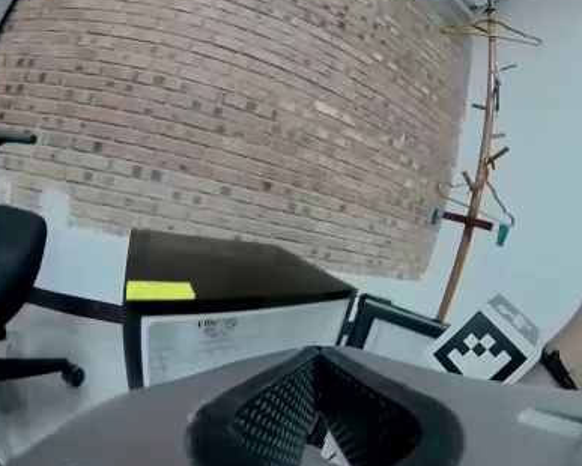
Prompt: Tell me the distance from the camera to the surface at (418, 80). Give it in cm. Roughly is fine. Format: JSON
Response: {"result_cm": 106}

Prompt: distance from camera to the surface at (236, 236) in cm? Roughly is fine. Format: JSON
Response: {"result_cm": 95}

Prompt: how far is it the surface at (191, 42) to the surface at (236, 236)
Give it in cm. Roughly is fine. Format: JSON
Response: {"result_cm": 81}

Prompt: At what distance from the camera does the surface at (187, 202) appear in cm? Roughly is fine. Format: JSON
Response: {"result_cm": 86}

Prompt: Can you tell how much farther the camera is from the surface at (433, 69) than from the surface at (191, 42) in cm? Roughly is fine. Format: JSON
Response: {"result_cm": 35}

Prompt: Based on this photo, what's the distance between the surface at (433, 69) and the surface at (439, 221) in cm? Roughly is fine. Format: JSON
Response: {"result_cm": 99}

